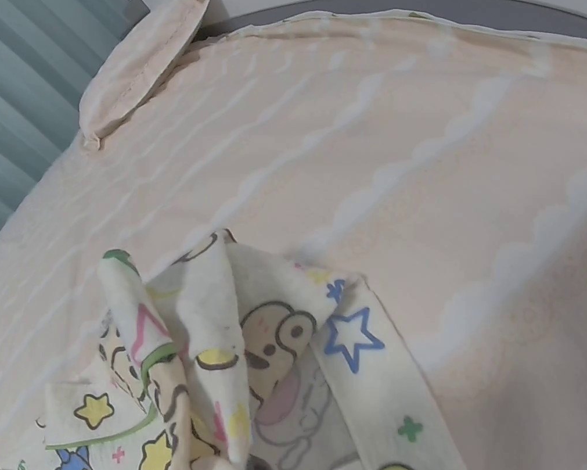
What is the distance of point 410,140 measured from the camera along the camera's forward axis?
176 millimetres

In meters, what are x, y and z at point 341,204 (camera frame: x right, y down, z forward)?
(0.026, -0.016, 0.168)

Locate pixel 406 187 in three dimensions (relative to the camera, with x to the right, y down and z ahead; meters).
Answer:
(0.058, -0.025, 0.156)

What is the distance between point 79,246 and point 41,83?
1.333 m

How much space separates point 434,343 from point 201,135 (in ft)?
0.945

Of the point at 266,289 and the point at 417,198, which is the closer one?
the point at 266,289

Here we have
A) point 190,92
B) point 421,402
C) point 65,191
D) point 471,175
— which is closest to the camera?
point 421,402

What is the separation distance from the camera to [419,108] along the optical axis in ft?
0.618

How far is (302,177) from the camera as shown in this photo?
0.196 meters

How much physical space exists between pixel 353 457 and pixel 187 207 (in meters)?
0.207

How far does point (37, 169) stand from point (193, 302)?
5.346 feet

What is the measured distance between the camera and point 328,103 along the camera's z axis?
23.8cm

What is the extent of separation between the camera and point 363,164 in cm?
18.0

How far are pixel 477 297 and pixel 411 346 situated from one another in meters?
0.032

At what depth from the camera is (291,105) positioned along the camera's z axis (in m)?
0.262

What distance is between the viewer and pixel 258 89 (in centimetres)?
31.7

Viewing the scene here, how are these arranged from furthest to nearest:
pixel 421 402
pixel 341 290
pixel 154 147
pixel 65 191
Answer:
pixel 65 191 > pixel 154 147 > pixel 341 290 > pixel 421 402

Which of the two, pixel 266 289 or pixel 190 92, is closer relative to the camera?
pixel 266 289

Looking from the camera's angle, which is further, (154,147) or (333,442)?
(154,147)

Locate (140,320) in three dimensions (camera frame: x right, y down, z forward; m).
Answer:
(-0.047, 0.025, 0.082)

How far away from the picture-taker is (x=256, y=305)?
4.38 inches

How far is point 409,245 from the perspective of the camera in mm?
136

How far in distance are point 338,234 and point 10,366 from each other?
0.370m
